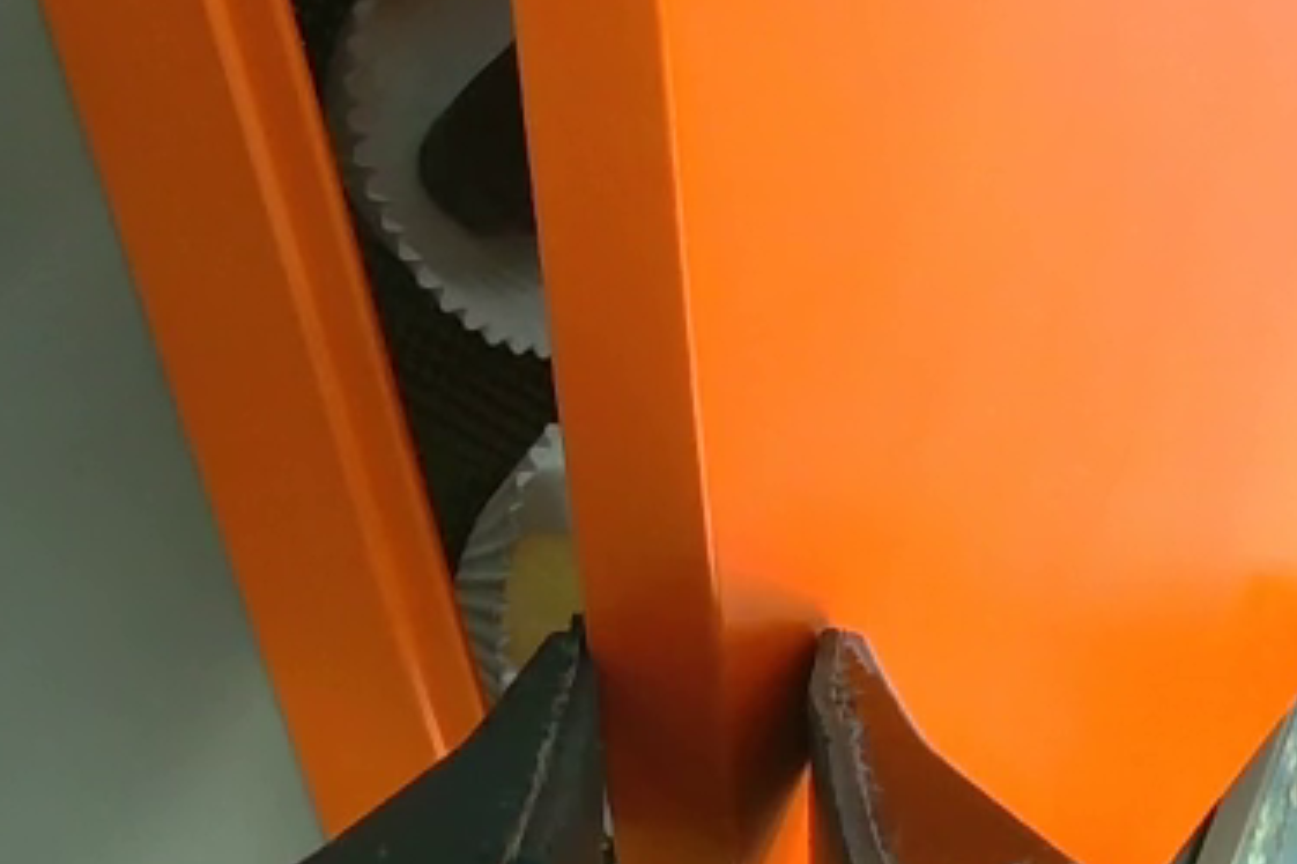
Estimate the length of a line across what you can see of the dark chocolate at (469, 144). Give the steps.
Physical size ≈ 2.4 cm
Edge pixels: (464, 85), (478, 230)
Apparent size = √((478 - 464)² + (230 - 85)²) = 146 px
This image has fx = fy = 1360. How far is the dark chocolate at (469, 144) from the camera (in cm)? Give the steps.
Distance from the camera = focal length × physical size / apparent size = 1360 × 2.4 / 146 = 22.4 cm
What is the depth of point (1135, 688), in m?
0.211
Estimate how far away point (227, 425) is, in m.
0.196
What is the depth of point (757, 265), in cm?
12.8
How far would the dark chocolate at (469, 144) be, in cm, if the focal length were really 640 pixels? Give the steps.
Distance from the camera = focal length × physical size / apparent size = 640 × 2.4 / 146 = 10.5 cm
